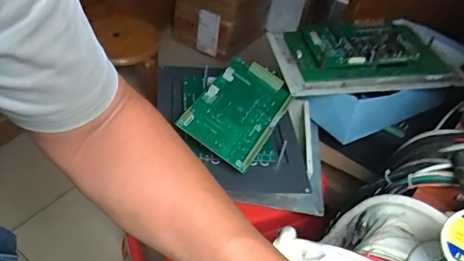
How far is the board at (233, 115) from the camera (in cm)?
61.5
